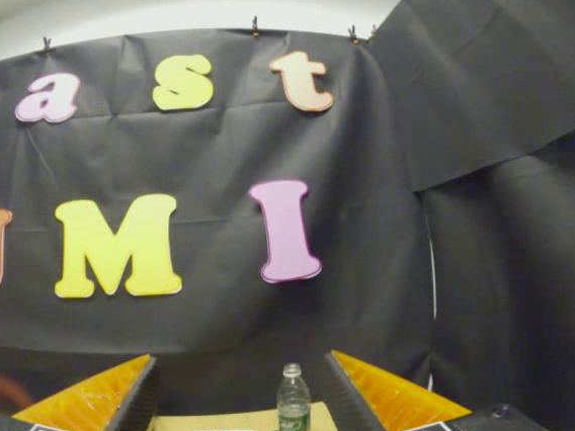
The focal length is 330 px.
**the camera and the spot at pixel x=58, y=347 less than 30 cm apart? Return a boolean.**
False

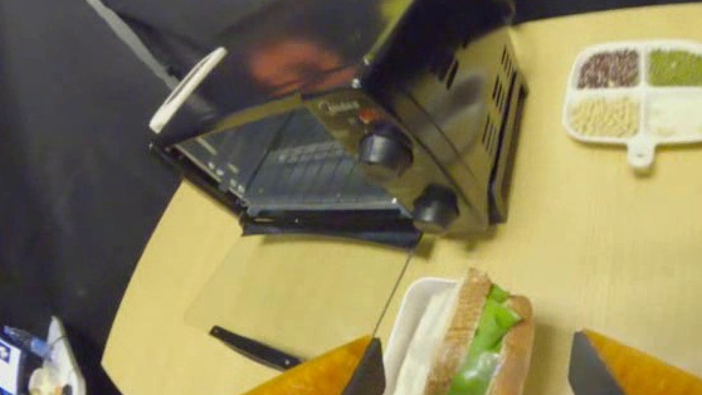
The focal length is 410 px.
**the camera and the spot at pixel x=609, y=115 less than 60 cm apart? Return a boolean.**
True

